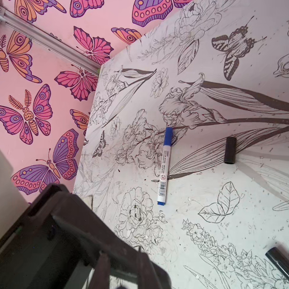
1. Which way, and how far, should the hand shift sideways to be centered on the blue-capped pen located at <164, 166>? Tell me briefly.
It's 8.1 cm right.
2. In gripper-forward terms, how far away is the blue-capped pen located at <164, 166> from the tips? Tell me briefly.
25.8 cm from the fingertips.
